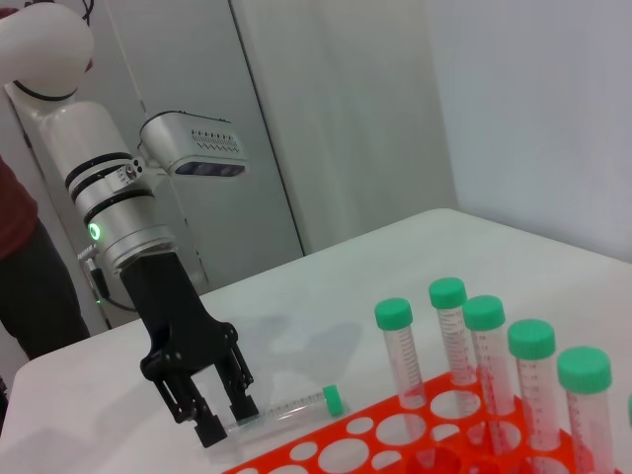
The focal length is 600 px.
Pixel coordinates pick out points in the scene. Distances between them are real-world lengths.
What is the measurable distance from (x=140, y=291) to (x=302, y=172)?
5.269 ft

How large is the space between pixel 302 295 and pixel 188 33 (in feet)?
5.302

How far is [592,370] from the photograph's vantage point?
26.1cm

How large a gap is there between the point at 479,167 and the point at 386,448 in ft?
1.753

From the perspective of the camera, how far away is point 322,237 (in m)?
2.129

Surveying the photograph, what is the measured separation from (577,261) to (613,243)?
0.040m

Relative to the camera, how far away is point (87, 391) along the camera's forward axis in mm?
622

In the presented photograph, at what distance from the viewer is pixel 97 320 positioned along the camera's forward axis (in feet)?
7.312

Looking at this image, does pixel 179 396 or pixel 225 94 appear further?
pixel 225 94

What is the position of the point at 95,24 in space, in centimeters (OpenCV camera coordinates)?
(-74.4, -70.2, 197.9)

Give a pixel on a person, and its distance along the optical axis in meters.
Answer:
(20, 257), 1.268 meters

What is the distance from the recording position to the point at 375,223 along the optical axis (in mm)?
1626

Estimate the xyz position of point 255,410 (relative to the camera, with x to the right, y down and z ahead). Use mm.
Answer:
(-57, 146, 509)

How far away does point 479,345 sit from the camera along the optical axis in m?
0.334

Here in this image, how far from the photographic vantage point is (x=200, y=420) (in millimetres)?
461

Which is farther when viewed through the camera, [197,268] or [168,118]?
[197,268]

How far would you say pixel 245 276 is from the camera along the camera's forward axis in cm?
242.6

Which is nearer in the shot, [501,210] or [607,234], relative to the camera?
[607,234]
